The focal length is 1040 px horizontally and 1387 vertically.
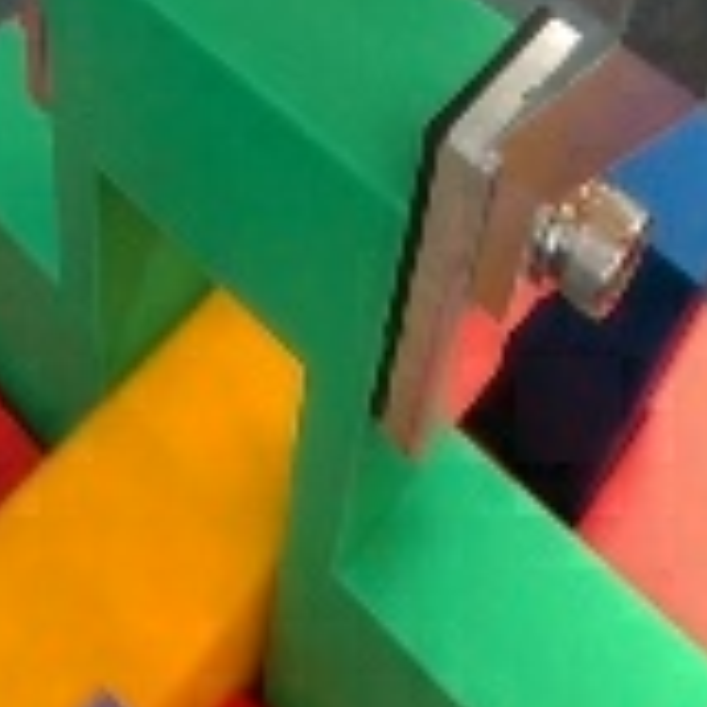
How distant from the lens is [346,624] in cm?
16.2

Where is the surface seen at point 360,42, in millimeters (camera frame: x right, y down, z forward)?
(0, -29, 131)

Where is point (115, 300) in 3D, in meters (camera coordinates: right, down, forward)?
(-0.041, -0.007, 0.175)

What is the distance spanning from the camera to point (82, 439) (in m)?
0.172

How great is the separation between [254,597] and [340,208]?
2.55 inches

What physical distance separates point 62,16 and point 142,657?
0.073m

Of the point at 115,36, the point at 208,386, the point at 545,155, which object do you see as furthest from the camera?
the point at 208,386

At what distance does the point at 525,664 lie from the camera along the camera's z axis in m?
0.157

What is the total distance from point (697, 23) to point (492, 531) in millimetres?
84

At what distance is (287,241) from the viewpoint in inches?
5.17

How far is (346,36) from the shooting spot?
0.131 meters

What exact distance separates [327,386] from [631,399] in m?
0.076

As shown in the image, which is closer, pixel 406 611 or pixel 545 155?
pixel 545 155

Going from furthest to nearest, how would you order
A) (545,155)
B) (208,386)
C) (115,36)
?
(208,386)
(115,36)
(545,155)

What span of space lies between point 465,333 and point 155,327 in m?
0.082

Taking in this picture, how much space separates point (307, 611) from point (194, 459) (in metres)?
0.027

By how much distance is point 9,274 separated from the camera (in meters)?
0.188

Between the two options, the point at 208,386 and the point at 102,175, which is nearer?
the point at 102,175

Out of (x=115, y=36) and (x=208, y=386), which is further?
(x=208, y=386)

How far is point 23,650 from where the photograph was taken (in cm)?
15.1

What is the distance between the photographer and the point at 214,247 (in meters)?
0.143

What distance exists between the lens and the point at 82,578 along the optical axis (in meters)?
0.159

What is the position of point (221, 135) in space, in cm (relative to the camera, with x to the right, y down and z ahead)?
(-1.7, -2.1, 13.2)
